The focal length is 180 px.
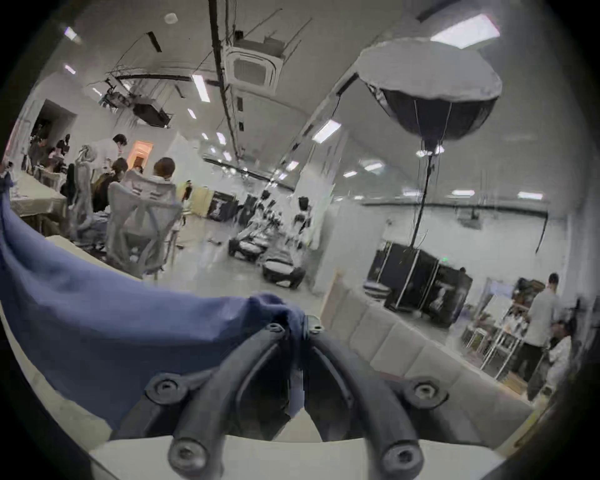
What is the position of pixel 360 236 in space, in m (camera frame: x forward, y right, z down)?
(3.033, 1.071, -0.075)

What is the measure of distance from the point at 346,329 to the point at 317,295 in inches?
91.12

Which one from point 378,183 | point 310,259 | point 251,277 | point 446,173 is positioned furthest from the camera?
point 378,183

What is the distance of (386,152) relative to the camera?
5.689m

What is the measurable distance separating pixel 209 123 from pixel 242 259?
586.1 centimetres

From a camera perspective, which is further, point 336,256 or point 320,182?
point 320,182

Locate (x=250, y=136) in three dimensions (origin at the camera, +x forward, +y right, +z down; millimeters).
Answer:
(6817, -2203, -4596)

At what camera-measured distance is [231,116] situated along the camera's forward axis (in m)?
4.738

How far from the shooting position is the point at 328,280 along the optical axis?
3.081 m

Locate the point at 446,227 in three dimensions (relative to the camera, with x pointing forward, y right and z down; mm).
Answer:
(4606, 4874, -432)

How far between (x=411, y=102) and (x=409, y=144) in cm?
551.5

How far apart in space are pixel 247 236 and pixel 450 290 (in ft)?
15.257

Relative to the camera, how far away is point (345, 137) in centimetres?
550.7

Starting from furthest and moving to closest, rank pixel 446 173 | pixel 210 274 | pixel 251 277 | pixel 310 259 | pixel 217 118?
pixel 217 118, pixel 446 173, pixel 310 259, pixel 251 277, pixel 210 274

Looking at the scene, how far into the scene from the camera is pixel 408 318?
3.033m

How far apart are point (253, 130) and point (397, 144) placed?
561.6 cm

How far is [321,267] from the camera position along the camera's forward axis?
9.981 feet

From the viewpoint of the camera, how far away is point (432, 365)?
344mm

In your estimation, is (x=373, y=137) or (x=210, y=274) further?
(x=373, y=137)

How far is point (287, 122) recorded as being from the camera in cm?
557.2

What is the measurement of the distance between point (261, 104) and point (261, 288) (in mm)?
6008

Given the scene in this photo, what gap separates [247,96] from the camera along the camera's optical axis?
4.618 meters

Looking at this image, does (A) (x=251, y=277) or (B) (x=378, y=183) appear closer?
(A) (x=251, y=277)
